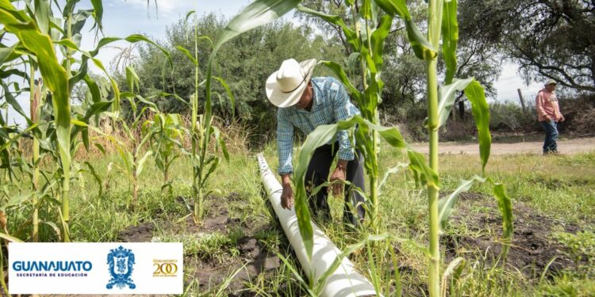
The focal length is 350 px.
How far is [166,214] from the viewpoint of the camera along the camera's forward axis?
3.06 meters

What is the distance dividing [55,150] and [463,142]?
14.8 m

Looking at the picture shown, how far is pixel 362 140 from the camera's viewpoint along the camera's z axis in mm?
1750

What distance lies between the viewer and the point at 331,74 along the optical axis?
16.4 meters

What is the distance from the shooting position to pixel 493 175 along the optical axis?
4.50 meters

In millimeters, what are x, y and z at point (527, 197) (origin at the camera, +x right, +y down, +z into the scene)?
(2311, 495, 3510)

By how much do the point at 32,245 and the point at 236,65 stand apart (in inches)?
493

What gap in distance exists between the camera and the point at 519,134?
14969 millimetres

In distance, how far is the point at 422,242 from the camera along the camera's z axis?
236 cm

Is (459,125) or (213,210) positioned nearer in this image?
(213,210)

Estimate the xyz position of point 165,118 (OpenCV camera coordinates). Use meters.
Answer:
(-1.10, -0.25, 2.92)

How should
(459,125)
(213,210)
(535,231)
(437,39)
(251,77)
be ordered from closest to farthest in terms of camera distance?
(437,39)
(535,231)
(213,210)
(251,77)
(459,125)

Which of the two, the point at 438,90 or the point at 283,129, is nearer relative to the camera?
the point at 438,90

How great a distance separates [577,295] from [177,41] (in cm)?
1430

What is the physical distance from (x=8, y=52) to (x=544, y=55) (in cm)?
1724

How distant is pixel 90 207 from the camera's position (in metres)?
2.92

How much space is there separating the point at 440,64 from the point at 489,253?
16.3m

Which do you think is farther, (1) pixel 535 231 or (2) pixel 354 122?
(1) pixel 535 231

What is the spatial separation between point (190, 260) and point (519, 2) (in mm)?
14502

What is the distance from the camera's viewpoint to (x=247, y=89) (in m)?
13.5

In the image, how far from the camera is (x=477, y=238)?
236 centimetres

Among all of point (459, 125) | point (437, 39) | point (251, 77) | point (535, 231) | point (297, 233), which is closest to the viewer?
point (437, 39)

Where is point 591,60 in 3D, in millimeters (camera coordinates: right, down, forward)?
(11414, -3420, 13547)
